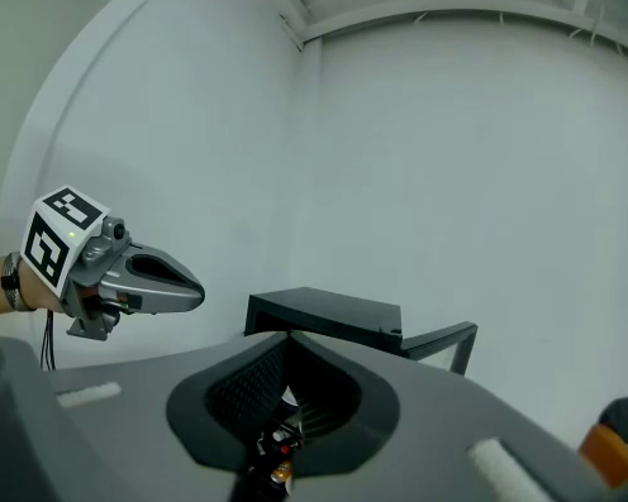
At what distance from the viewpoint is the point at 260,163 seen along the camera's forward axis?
2.806 feet

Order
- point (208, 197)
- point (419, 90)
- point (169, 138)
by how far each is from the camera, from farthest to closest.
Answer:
point (419, 90) > point (208, 197) > point (169, 138)

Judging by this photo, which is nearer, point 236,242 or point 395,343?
point 395,343

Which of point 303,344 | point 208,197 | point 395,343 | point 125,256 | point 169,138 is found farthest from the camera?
point 208,197

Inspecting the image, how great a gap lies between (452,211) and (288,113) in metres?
1.029

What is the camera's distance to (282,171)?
0.993 meters

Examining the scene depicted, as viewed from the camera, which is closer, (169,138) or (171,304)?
(171,304)

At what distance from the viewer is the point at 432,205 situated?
0.737m

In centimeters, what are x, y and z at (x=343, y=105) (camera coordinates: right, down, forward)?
(18.7, -81.8, 92.3)

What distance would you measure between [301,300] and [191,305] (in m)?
0.430

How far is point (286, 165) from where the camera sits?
0.988 m

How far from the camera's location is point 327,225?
2.961 feet

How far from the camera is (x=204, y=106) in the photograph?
0.556 m

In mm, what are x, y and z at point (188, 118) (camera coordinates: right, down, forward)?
(-444, -482, 512)

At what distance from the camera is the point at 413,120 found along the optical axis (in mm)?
782

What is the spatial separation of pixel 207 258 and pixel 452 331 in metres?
0.800

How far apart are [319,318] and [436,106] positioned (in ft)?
3.579

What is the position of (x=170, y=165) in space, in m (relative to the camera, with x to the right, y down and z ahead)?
(-0.469, -0.284, 0.492)

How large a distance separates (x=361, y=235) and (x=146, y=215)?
817mm

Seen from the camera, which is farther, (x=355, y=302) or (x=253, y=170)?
(x=253, y=170)

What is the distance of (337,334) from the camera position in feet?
1.327

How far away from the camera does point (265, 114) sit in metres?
0.841

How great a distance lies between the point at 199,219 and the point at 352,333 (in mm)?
619
